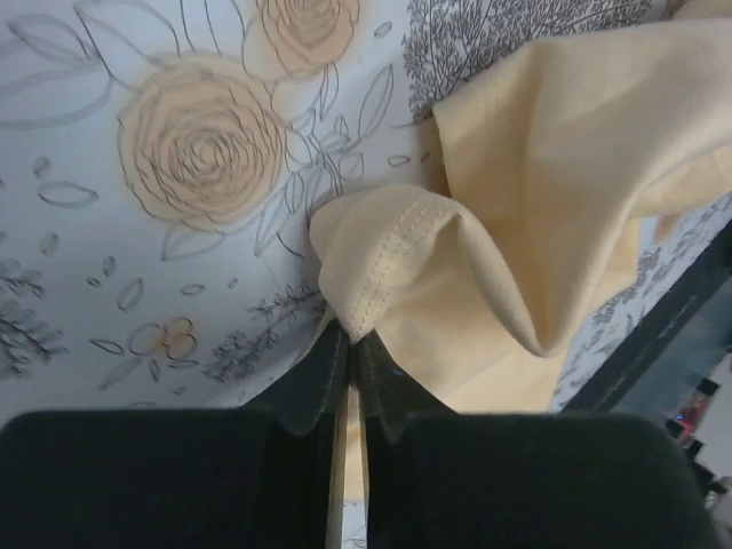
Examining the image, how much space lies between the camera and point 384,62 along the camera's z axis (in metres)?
0.121

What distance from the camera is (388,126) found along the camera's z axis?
13.2 cm

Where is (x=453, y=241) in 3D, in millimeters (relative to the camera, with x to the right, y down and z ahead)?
(27, -10, 127)

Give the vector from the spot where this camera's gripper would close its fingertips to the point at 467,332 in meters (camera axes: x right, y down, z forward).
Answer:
(0.039, 0.000, 0.002)

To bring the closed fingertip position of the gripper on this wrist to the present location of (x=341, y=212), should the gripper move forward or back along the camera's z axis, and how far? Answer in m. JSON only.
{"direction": "back", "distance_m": 0.023}

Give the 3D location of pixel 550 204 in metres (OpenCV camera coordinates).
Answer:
(0.057, -0.022, 0.131)

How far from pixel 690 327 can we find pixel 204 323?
0.589 m

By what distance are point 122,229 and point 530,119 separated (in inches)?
4.70

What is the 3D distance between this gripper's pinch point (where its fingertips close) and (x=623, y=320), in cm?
29.5

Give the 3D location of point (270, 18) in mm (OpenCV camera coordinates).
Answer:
(-19, -58, 99)

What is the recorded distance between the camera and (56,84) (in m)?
0.082

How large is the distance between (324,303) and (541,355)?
0.224ft

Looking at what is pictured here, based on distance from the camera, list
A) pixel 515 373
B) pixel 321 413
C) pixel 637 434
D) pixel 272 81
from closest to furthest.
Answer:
pixel 637 434 → pixel 321 413 → pixel 272 81 → pixel 515 373

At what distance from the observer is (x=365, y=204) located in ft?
0.407

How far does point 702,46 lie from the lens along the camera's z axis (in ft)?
0.406

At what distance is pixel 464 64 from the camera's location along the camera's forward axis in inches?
5.45

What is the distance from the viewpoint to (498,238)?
0.478 ft

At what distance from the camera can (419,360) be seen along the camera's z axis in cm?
14.9

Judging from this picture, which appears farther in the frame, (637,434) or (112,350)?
(112,350)

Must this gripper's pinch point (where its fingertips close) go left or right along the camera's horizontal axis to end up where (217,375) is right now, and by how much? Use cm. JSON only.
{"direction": "left", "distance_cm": 4.1}

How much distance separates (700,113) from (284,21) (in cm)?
11.0

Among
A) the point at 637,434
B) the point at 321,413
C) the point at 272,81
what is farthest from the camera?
the point at 272,81

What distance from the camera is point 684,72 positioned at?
0.401 ft

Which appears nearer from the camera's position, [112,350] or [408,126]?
[112,350]

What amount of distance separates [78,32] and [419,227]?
0.082 meters

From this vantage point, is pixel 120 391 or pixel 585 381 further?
pixel 585 381

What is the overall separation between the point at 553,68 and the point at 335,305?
0.095 metres
